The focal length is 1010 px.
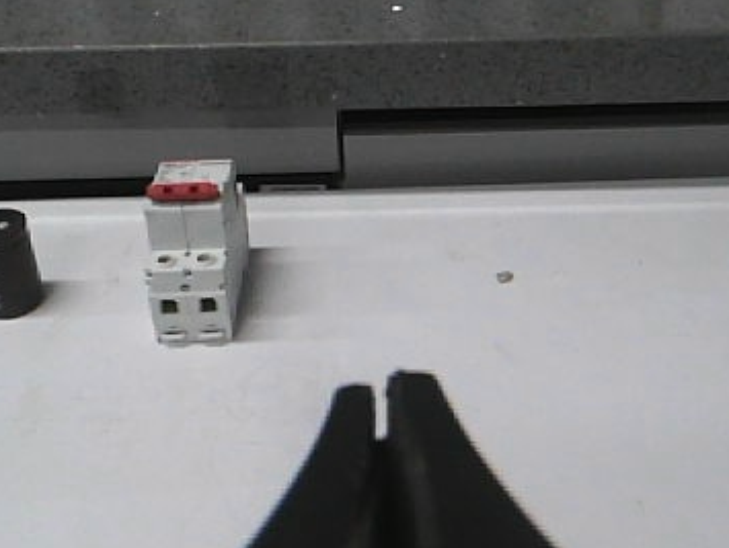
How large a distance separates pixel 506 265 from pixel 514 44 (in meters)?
0.116

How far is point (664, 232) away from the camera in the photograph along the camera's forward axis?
534 millimetres

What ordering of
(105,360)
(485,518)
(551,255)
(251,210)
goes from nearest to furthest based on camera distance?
1. (485,518)
2. (105,360)
3. (551,255)
4. (251,210)

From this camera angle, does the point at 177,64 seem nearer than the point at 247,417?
No

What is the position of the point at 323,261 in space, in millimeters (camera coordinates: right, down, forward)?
(-21, -6, 523)

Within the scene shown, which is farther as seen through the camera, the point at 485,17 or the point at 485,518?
the point at 485,17

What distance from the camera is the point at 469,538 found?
8.2 cm

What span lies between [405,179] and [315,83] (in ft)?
0.283

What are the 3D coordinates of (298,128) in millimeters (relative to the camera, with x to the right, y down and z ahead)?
(-37, -82, 563)

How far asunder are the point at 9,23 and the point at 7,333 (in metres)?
0.182

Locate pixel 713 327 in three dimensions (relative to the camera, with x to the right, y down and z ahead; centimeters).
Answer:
(16.0, 2.4, 46.8)

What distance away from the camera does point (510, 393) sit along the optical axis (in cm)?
43.6

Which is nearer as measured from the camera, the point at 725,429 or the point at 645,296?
the point at 725,429

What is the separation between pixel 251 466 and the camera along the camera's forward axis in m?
0.408

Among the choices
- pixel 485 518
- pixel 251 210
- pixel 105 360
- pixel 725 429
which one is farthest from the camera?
pixel 251 210

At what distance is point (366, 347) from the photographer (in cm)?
46.5

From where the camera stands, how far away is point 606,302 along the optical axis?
1.594ft

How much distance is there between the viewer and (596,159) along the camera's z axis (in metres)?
0.574

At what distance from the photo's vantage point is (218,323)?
0.465 meters

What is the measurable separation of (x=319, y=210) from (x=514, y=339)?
0.495 ft

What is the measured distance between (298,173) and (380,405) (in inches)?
10.41

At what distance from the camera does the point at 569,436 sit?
1.359 ft

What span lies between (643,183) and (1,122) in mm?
364
